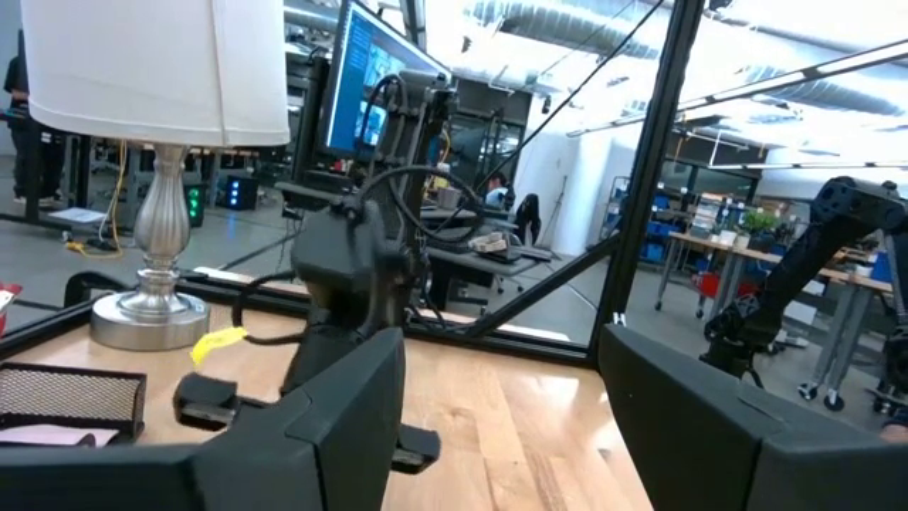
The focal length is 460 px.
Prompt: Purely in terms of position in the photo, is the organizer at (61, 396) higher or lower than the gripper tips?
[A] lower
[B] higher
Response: A

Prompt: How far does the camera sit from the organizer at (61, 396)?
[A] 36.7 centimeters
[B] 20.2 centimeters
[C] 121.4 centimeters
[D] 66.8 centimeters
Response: A

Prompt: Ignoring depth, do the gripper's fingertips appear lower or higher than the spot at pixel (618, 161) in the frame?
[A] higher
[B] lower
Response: B

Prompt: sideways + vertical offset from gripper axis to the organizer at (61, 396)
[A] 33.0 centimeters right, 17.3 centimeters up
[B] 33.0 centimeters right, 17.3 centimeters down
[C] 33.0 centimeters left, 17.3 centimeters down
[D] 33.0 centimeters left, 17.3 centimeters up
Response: C

